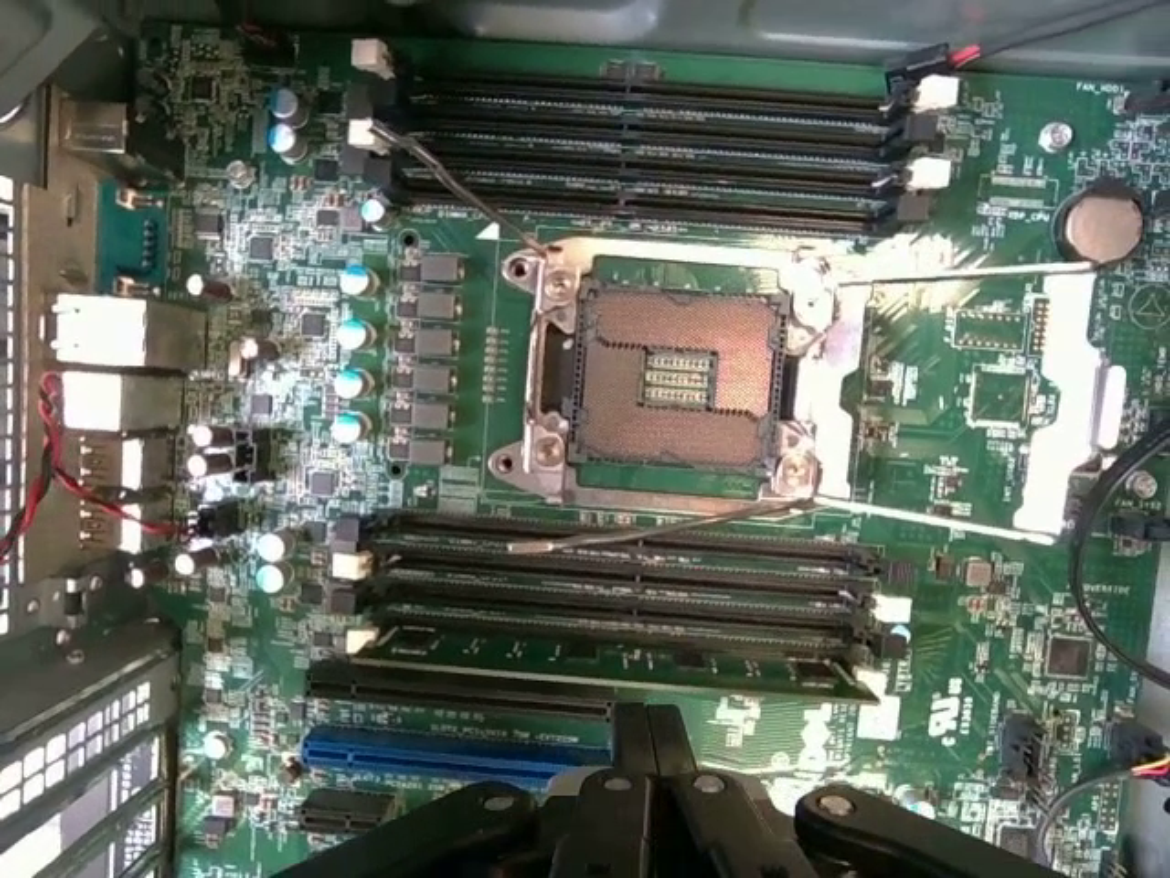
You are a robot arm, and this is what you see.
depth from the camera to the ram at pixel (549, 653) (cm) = 19.6
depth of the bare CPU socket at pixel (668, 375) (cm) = 20.7
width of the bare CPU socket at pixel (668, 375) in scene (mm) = 59
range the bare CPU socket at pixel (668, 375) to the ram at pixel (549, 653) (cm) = 8.5
